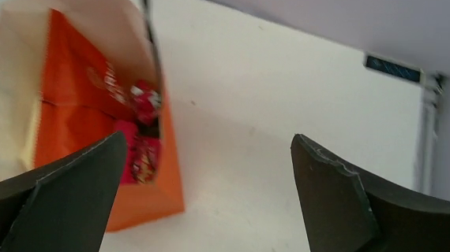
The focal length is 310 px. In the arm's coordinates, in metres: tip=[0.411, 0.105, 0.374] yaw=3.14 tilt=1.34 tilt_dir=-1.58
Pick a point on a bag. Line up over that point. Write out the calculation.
Bag: at (9, 109)
Going straight down, the gripper lands at: (210, 218)
Gap right in the picture ≈ -0.193 m
Gap up in the picture ≈ 0.073 m
Picture right, in the arm's axes = (cos(yaw), sin(yaw)) = (cos(3.14), sin(3.14)) = (-1.000, 0.002)
Picture up, in the arm's axes = (-sin(yaw), cos(yaw)) = (-0.002, -1.000)
Move = gap right × picture right + gap up × picture up = -0.193 × (-1.000, 0.002) + 0.073 × (-0.002, -1.000) = (0.193, -0.073) m
Goal = tip + move = (0.411, 0.105) + (0.193, -0.073) = (0.604, 0.032) m
Distance to move = √(0.193² + (-0.073)²) = 0.206 m
Lined up already (within 0.02 m)? 0.206 ≥ 0.02, so no
